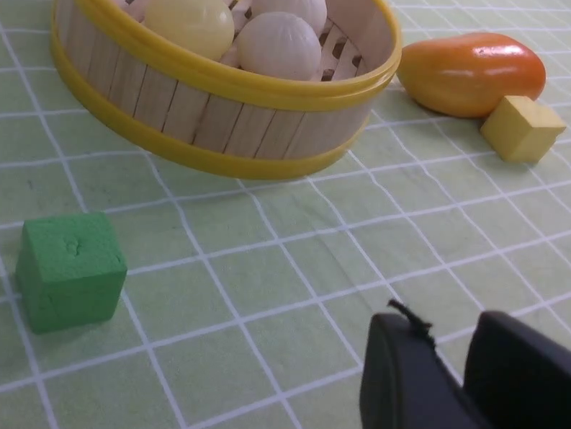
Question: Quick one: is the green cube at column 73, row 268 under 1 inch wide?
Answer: No.

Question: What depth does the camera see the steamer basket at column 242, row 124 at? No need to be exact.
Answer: 35 centimeters.

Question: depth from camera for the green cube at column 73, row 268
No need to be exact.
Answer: 26 centimeters.

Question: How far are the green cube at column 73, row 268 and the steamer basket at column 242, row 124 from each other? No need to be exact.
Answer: 14 centimeters.

